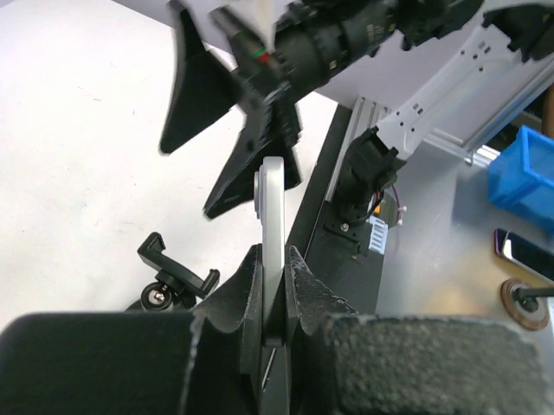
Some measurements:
**From where this photo was taken, how far away is the surface at (267,341)?**
Looks like 4.3 inches.

**Does the photo show a thin grey strip? Yes or no?**
Yes

**Report the depth value at the stand at (173,272).**
The camera is 11.4 inches from the stand at (173,272).

**what depth is the surface at (535,273) at**
Close to 25.9 inches.

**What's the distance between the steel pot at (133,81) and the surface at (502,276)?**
I can't spot any steel pot.

